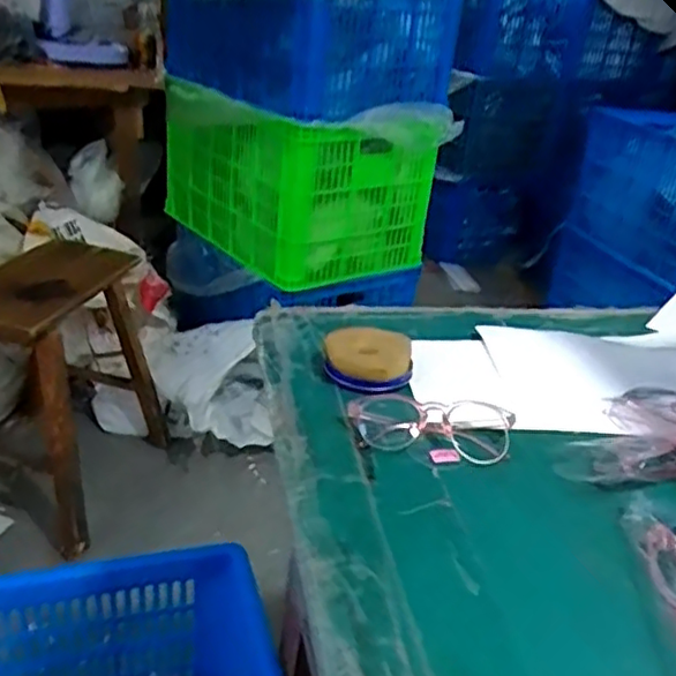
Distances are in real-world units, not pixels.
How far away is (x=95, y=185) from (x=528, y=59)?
165.0cm

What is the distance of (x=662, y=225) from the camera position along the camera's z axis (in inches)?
77.86

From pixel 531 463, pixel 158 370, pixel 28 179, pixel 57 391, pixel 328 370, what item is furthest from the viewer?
pixel 28 179

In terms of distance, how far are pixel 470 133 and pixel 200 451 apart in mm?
1517

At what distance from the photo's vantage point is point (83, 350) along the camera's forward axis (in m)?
1.788

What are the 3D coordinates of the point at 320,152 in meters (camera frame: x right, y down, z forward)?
(-0.039, -0.399, 1.558)

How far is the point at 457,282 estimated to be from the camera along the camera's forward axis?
2.644 metres

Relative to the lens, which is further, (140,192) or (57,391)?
(140,192)

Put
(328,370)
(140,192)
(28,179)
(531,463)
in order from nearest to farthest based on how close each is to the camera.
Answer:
(531,463) → (328,370) → (28,179) → (140,192)

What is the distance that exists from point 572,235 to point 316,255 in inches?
42.46

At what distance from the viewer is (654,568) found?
44.1 cm

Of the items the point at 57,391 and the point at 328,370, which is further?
the point at 57,391

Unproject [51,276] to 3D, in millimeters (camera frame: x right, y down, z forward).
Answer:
(-551, -119, 1390)

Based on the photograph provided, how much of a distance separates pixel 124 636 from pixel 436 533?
67.3cm

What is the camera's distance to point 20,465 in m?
1.361

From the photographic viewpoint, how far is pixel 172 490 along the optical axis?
1.604 m

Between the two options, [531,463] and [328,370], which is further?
[328,370]

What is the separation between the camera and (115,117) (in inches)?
74.62

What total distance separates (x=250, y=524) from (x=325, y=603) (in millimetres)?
1088

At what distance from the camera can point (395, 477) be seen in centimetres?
50.2

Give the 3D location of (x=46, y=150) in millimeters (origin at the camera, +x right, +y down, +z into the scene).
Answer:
(-778, -501, 1932)

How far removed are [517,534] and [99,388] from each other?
1452 millimetres

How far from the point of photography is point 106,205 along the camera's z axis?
2032mm
